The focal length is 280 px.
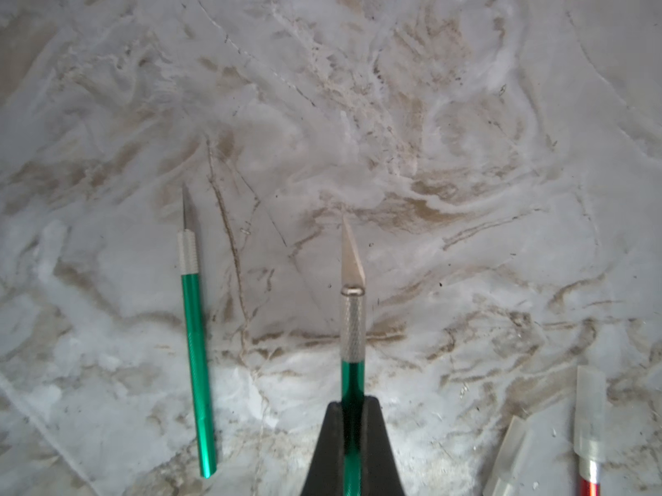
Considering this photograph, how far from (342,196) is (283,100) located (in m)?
0.056

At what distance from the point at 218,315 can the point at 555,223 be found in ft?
0.589

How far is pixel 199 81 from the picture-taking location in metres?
0.150

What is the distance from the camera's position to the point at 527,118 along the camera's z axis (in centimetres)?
14.3

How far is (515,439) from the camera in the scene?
0.443 ft

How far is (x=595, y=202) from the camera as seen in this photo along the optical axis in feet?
0.458

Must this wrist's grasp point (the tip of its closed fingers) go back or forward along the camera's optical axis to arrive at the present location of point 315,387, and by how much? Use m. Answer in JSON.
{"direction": "forward", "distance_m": 0.048}

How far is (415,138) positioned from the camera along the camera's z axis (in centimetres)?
14.5

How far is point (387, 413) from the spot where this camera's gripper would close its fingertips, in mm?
58

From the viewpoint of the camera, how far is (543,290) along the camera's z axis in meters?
0.139

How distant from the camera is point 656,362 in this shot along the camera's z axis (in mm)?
135

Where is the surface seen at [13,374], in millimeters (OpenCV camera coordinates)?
(-163, 61, 149)

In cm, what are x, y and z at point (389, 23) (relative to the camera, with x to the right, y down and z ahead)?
(3.1, -10.9, 14.8)

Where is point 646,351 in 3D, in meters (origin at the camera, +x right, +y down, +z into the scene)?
(0.164, 0.050, 0.135)

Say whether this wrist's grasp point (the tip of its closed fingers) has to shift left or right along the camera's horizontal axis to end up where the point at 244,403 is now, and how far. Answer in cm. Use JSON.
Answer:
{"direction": "left", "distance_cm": 4.8}

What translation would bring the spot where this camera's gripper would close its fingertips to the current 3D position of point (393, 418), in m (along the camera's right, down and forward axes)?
(0.028, 0.028, 0.046)

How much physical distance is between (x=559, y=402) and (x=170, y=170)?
22.9 centimetres

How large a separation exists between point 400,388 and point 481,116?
0.138 meters

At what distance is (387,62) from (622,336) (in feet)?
0.591

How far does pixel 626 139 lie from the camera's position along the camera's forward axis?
0.460ft

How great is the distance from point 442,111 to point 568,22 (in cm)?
7.9

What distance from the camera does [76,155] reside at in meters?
0.152
